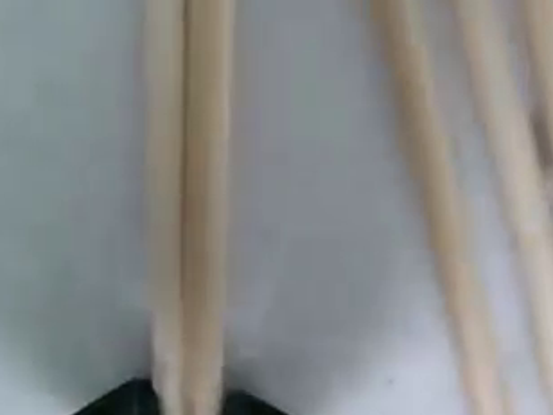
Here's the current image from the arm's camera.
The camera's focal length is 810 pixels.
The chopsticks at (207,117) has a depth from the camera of 0.12 metres.
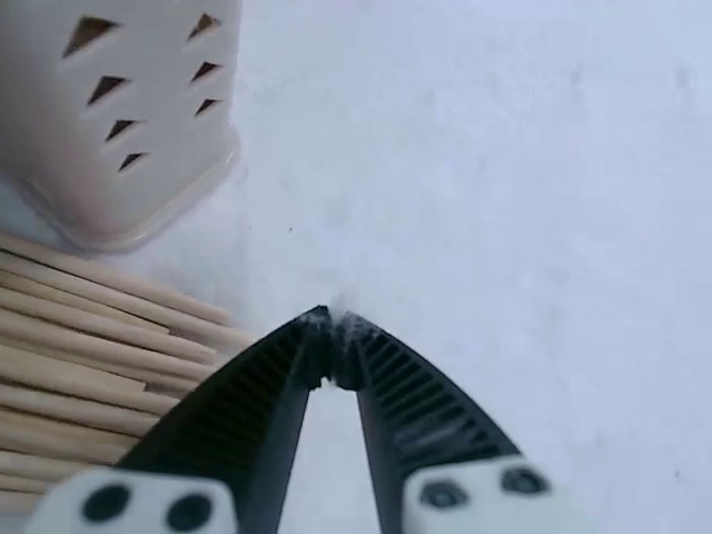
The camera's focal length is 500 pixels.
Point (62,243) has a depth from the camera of 0.17 metres.
